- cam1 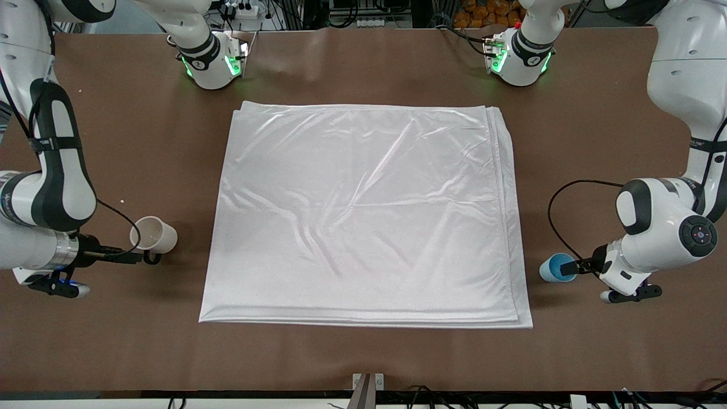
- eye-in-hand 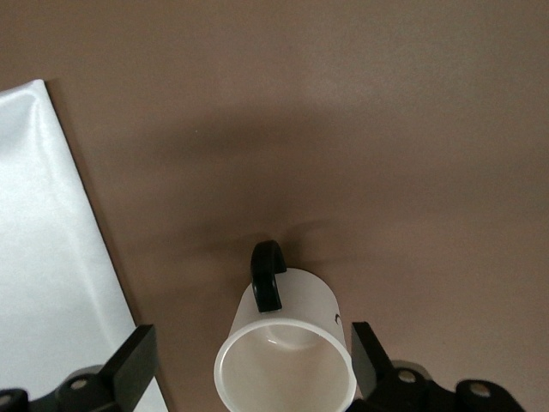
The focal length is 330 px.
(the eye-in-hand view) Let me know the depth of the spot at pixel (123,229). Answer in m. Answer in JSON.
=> {"value_m": 0.293}
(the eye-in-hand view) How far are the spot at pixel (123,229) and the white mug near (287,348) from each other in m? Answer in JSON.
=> {"value_m": 0.185}
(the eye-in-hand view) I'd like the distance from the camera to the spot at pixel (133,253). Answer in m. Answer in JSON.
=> {"value_m": 0.299}
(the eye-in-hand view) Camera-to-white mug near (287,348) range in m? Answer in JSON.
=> {"value_m": 0.309}
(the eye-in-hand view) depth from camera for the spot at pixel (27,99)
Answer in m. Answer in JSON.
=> {"value_m": 0.267}
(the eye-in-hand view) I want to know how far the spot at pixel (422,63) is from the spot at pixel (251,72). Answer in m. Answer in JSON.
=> {"value_m": 0.125}
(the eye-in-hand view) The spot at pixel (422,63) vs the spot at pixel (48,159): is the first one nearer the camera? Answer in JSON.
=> {"value": true}
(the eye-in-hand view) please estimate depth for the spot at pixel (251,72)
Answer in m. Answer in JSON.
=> {"value_m": 0.250}
